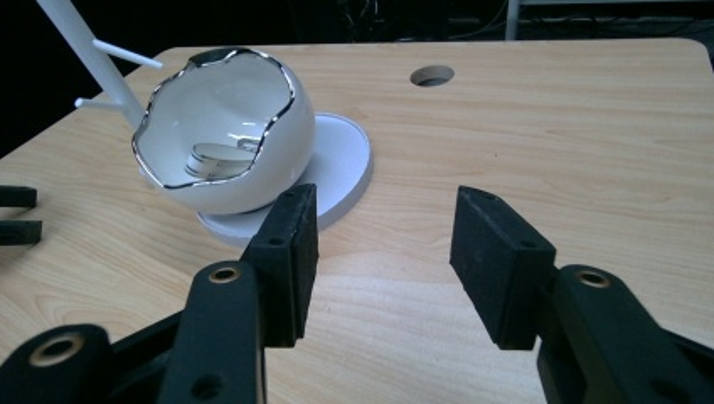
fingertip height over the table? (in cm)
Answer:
12.8 cm
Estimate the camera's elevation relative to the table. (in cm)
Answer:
21.2 cm
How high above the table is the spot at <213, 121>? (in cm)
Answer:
6.1 cm
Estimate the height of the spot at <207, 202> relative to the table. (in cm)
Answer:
5.5 cm
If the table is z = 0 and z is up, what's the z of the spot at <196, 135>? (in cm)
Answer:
5.8 cm
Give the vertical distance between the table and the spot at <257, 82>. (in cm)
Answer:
8.7 cm
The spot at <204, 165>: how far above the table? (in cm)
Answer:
8.3 cm
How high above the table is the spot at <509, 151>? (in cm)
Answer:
0.0 cm
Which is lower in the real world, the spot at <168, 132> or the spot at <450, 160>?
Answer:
the spot at <450, 160>
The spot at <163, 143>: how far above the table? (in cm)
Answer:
7.0 cm
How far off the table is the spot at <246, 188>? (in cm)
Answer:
5.9 cm
